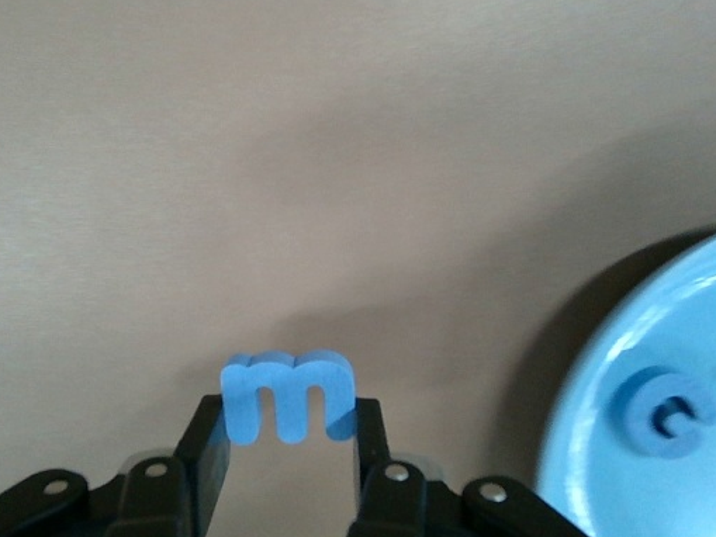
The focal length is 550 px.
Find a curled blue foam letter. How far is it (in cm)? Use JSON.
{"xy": [273, 371], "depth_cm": 14.6}
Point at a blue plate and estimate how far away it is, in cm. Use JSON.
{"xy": [654, 456], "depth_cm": 19.3}
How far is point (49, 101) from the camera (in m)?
0.178
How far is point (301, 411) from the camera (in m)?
0.149
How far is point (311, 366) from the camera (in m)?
0.146
